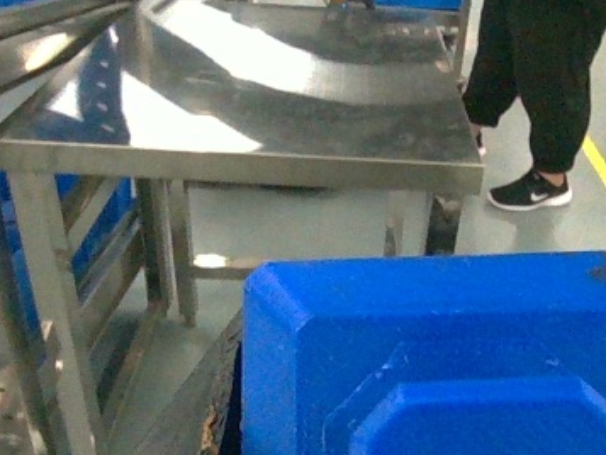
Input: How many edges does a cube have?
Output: A cube has 12 edges.
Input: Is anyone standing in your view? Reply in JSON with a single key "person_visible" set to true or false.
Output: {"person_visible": true}
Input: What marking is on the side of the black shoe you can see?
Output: The black shoe has a white swoosh on its side.
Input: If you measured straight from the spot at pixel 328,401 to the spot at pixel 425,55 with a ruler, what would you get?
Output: 104.1 cm
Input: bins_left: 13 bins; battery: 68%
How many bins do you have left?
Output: I have 13 bins left.
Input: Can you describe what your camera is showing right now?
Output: I see a shiny metal table standing on a pale floor, with a bright blue object close to the camera at the lower right. Someone in dark trousers and black sneakers is standing behind the table, and more blue items are visible at the left.
